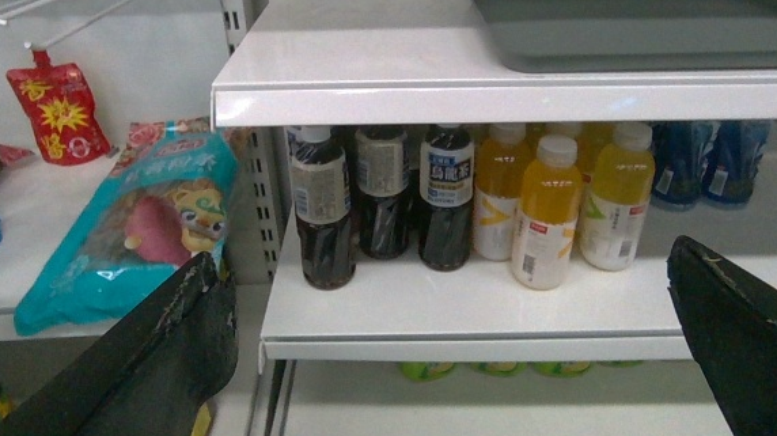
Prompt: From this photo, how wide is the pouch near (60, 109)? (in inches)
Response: 3.7in wide.

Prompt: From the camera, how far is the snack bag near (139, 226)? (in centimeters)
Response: About 60.9cm.

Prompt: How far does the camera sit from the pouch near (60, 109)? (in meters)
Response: Roughly 0.776m.

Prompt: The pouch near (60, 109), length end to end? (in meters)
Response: Roughly 0.174m.

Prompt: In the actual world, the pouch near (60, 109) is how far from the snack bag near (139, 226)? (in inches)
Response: Close to 11.4in.

